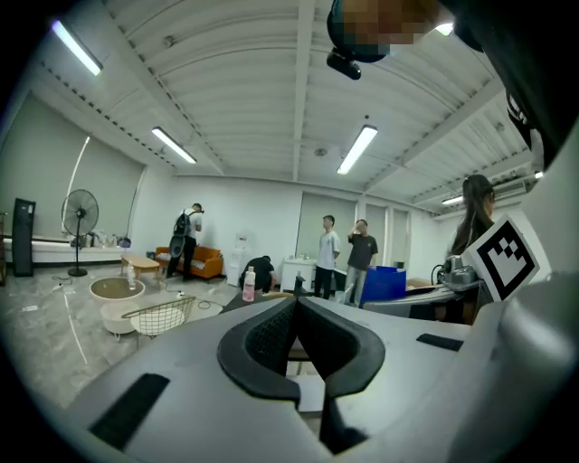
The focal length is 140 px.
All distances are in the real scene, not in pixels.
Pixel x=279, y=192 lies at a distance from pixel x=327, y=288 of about 241 centimeters.
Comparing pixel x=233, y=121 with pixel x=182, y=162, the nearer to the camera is pixel x=233, y=121.
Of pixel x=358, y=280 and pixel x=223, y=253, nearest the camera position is pixel x=358, y=280.
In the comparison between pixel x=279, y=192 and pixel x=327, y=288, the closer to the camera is pixel x=327, y=288.
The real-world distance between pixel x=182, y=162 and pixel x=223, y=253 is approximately 267 centimeters.
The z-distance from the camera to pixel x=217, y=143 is 213 centimeters.
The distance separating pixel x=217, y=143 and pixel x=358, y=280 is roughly 358 centimeters.
